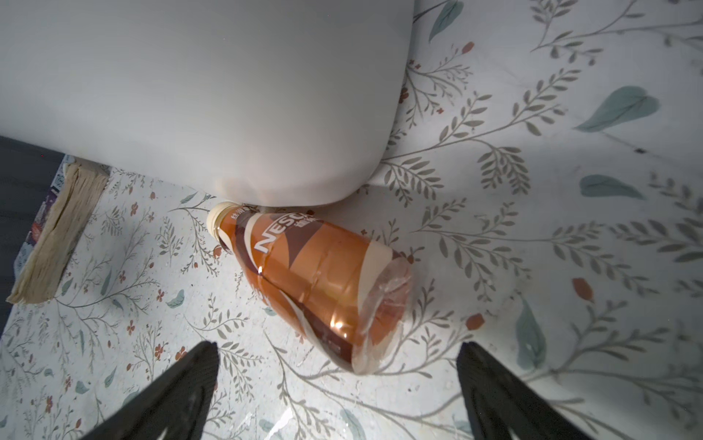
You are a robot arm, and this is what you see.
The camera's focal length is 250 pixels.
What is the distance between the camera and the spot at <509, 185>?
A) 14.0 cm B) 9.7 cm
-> A
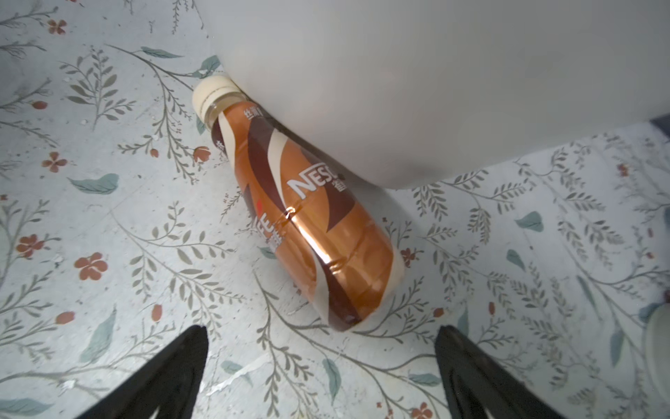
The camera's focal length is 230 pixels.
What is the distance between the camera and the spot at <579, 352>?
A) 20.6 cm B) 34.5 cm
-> A
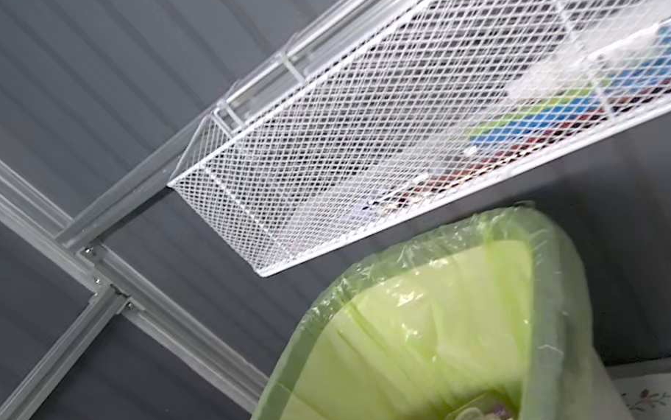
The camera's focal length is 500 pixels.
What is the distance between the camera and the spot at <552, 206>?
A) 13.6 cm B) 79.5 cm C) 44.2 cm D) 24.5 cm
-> C
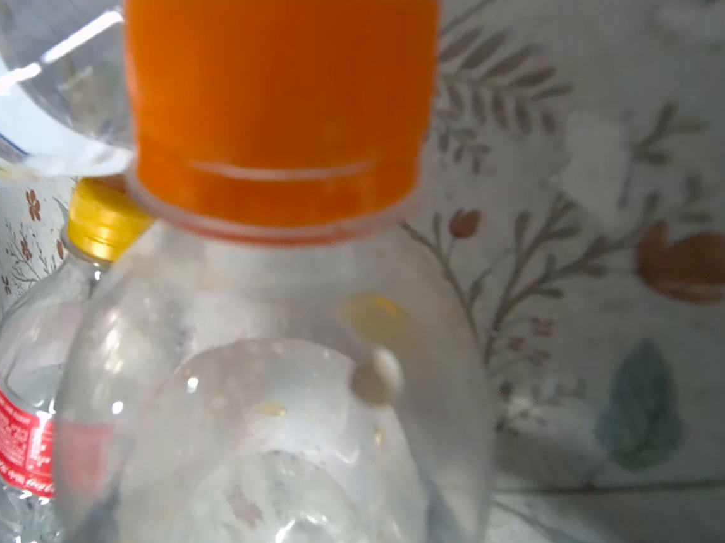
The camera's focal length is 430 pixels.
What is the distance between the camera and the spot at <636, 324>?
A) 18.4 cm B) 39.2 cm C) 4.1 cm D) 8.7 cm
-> D
